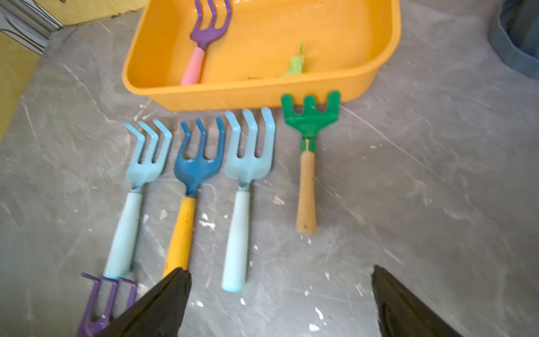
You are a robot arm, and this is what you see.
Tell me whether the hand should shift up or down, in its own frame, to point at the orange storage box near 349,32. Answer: up
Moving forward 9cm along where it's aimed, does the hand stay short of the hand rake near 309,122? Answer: yes
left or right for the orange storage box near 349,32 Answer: right
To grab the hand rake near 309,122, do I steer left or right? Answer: right
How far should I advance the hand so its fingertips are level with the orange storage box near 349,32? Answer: 28.1cm
